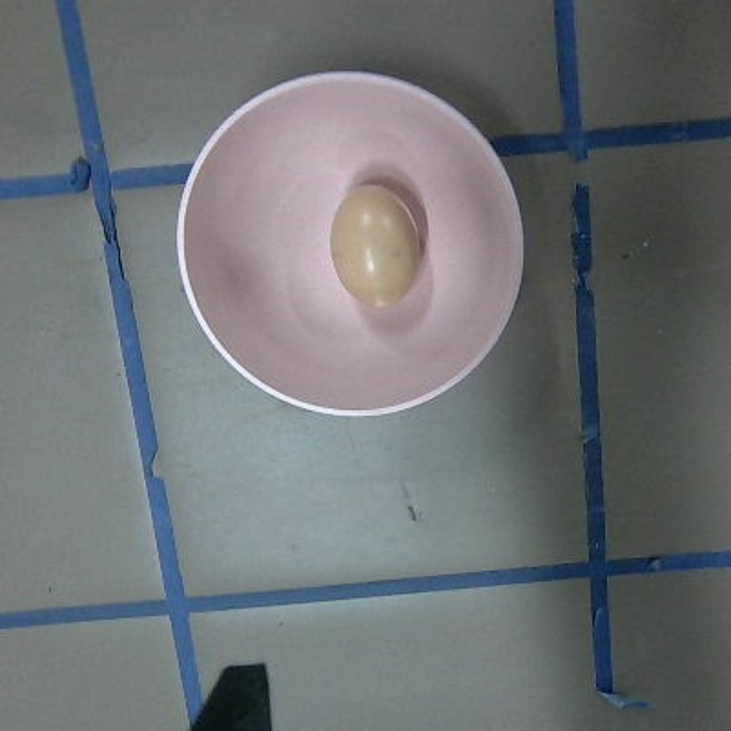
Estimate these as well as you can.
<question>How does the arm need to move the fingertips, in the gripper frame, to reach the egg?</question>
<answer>Left: 53 mm, up: 100 mm, forward: 243 mm</answer>
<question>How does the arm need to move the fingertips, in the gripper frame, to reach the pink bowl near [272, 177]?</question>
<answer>Left: 103 mm, up: 126 mm, forward: 260 mm</answer>
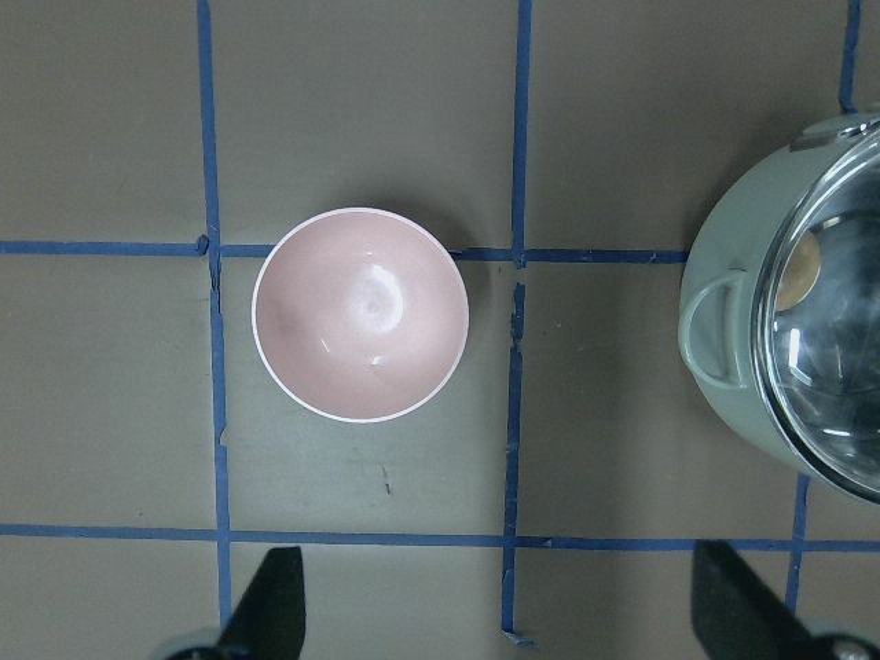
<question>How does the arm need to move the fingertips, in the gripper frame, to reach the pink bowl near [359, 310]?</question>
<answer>Left: 81 mm, up: 36 mm, forward: 343 mm</answer>
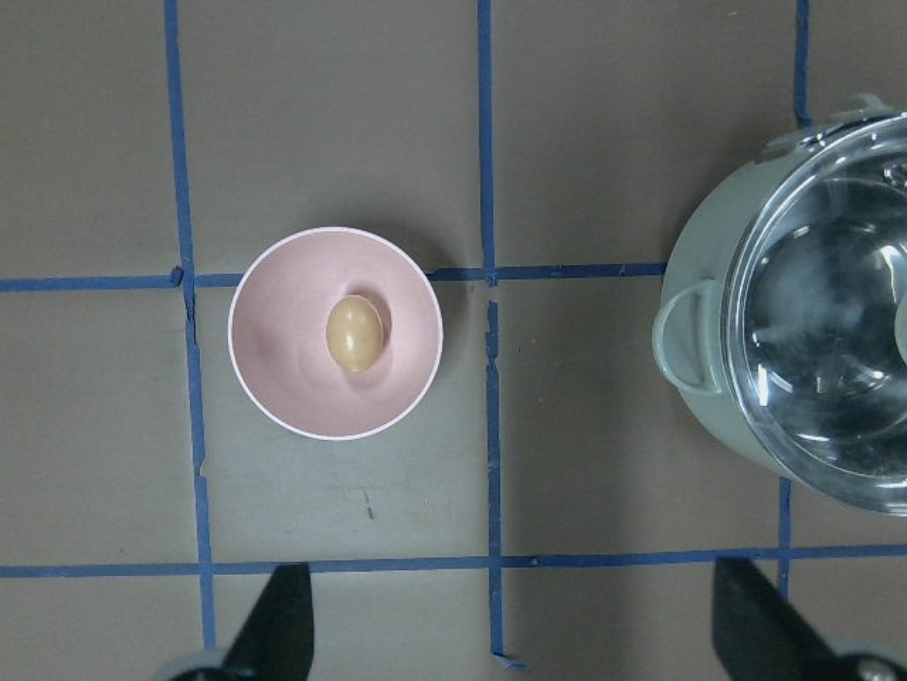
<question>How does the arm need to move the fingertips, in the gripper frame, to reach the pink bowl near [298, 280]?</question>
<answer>Left: 136 mm, up: 66 mm, forward: 350 mm</answer>
